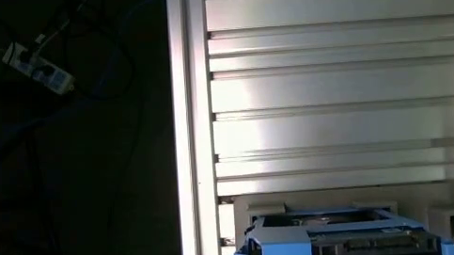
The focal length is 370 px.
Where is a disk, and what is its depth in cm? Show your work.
Pixel: (348, 250)
Endpoints: (236, 249), (451, 244)
Span in the image = √((451 - 236)² + (249 - 244)²) = 215 px
Physical span ≈ 11.4 cm
Distance from the camera = focal length × physical span / span in the image = 370 × 11.4 / 215 = 19.6 cm
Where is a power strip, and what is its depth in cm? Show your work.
Pixel: (39, 70)
Endpoints: (6, 50), (73, 89)
Span in the image = √((73 - 6)² + (89 - 50)²) = 78 px
Physical span ≈ 25.1 cm
Distance from the camera = focal length × physical span / span in the image = 370 × 25.1 / 78 = 119.1 cm
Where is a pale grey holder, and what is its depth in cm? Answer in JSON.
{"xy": [452, 218], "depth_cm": 32.7}
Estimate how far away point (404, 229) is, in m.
0.22
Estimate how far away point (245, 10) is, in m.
0.36
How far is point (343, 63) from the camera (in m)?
0.36
